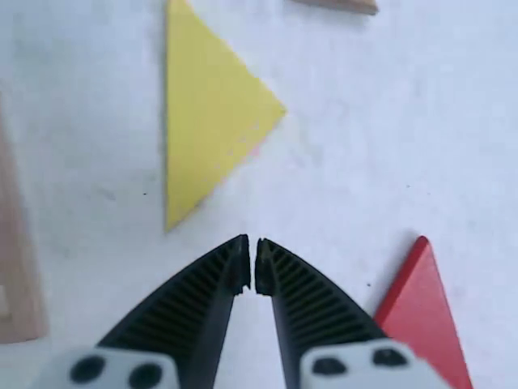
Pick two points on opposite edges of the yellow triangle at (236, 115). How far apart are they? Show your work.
Physical size ≈ 4.6 cm
Edge pixels: (165, 115), (283, 116)
Apparent size = √((283 − 165)² + (116 − 115)²) = 118 px
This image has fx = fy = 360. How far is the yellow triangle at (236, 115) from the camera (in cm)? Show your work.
Distance = focal length × physical size ÷ apparent size = 360 × 4.6 ÷ 118 = 14.0 cm
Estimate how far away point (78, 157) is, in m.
0.152
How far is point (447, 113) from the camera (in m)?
0.145
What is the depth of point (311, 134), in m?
0.147
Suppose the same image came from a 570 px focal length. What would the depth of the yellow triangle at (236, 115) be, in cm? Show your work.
Distance = focal length × physical size ÷ apparent size = 570 × 4.6 ÷ 118 = 22.2 cm
